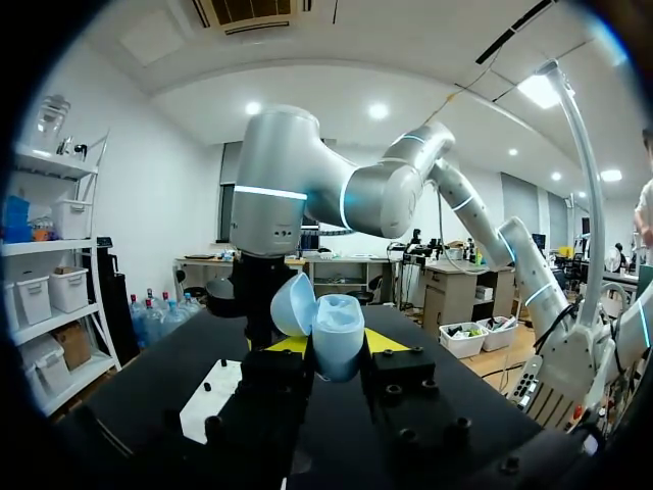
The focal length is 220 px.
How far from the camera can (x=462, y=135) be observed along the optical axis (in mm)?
2223

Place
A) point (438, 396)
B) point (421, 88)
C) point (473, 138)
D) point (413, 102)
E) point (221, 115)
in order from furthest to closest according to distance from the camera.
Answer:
1. point (473, 138)
2. point (221, 115)
3. point (413, 102)
4. point (421, 88)
5. point (438, 396)

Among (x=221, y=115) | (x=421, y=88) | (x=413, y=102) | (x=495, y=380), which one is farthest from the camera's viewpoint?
(x=221, y=115)

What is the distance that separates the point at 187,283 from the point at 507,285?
3950 mm

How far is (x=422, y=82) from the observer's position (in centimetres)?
140.3

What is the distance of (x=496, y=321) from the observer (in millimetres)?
1555

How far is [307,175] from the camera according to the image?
0.811 feet

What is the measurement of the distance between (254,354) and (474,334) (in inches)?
75.06

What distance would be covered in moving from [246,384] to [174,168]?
2.992 m

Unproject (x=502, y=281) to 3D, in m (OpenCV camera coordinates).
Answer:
(1.716, 0.330, 1.721)

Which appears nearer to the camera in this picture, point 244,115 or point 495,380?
point 495,380

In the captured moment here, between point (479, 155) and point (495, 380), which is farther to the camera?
point (479, 155)

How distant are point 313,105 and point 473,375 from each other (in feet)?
8.350

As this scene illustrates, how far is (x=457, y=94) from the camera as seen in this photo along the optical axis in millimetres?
1434

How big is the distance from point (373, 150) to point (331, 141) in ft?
2.184

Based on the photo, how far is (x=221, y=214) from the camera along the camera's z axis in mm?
3015

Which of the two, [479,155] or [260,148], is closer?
[260,148]

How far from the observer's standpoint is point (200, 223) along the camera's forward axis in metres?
2.793

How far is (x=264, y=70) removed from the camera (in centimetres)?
130.8

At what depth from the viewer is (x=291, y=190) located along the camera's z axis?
0.772 ft

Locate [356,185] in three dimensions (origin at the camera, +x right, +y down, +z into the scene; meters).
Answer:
(0.027, -0.087, 0.283)

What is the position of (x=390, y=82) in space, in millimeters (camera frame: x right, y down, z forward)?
(493, -1536, 1489)

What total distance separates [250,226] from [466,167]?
3.912 m
